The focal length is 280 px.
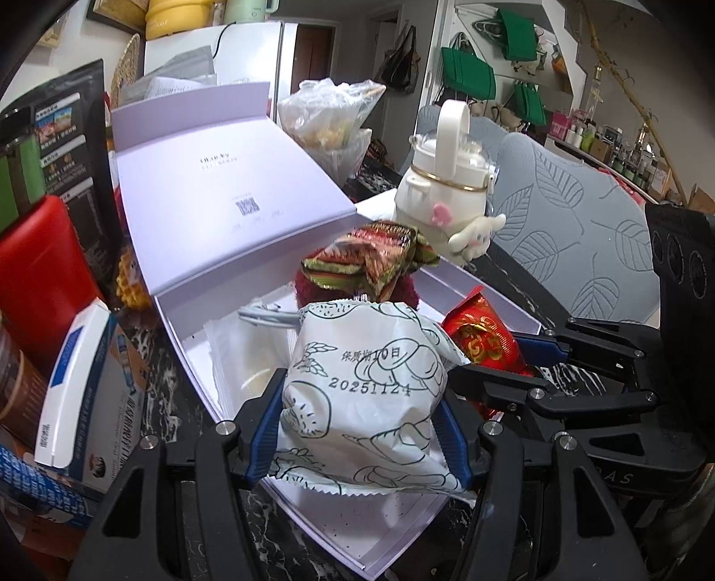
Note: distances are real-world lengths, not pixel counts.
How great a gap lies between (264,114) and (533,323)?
0.42 m

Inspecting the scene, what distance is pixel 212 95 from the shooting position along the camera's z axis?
237 mm

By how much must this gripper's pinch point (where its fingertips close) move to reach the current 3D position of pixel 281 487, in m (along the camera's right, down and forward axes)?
(-0.046, 0.079, 0.006)

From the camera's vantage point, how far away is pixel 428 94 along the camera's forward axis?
56.22 inches

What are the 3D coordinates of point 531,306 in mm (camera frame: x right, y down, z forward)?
(226, 6, 303)

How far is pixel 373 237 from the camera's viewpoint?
196mm

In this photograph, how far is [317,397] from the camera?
0.09 metres

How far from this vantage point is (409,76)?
151.6 cm

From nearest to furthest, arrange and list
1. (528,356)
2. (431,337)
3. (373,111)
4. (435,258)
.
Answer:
1. (431,337)
2. (528,356)
3. (435,258)
4. (373,111)

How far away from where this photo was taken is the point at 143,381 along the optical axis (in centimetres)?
16.1

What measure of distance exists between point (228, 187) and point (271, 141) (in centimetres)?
10.5

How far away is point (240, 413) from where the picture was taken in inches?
3.33

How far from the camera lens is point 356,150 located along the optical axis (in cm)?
42.4

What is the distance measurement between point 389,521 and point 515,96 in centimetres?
263.8

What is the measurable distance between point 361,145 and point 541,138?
2.46 metres

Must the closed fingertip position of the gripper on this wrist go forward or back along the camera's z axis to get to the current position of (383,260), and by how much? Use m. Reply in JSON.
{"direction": "forward", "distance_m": 0.048}

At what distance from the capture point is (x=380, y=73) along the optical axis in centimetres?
169.0

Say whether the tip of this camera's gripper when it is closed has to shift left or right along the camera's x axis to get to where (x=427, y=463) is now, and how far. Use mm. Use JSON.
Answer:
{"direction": "right", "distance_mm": 25}

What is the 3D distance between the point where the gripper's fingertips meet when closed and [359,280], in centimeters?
8.0

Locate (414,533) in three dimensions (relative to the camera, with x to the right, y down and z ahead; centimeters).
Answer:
(2.6, 10.1, 8.6)

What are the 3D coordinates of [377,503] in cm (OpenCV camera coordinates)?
(1.3, 12.4, 13.6)

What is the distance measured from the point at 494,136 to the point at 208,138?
75.7 cm

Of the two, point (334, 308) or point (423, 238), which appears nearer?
point (334, 308)

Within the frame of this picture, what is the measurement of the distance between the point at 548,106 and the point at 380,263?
3087 mm

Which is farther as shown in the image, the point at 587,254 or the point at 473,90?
the point at 473,90

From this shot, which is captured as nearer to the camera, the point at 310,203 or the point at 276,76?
the point at 310,203

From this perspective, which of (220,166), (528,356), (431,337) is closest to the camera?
(431,337)
